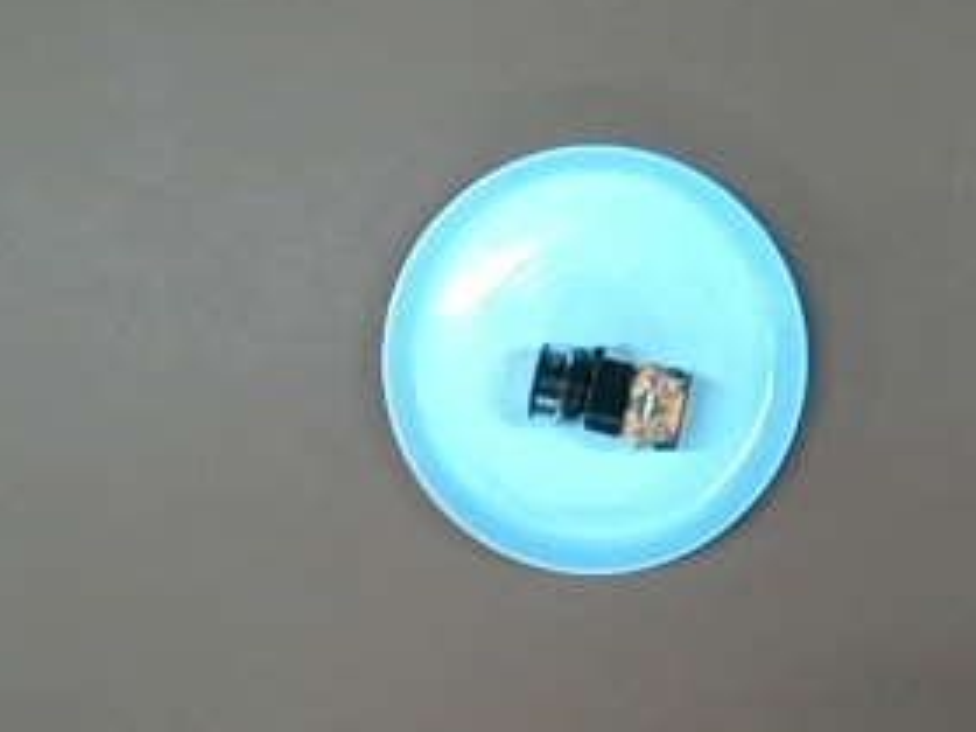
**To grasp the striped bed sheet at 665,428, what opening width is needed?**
Striped bed sheet not found

**Find a blue plate and give the pixel.**
515,488

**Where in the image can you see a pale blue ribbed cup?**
Pale blue ribbed cup not found

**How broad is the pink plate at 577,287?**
Pink plate not found

